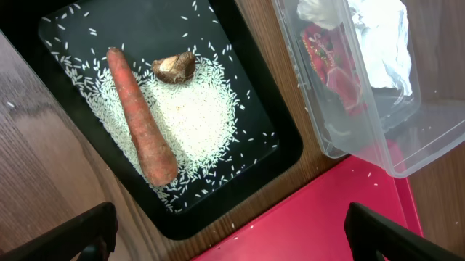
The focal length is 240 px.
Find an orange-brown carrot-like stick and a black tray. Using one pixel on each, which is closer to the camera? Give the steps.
Orange-brown carrot-like stick: at (157, 159), depth ≈ 22.8 cm
Black tray: at (179, 225), depth ≈ 26.9 cm
Comparison: 22.8 < 26.9
Closer to the camera: orange-brown carrot-like stick
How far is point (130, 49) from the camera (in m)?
0.243
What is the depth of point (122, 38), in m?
0.239
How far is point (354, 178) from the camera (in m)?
0.357
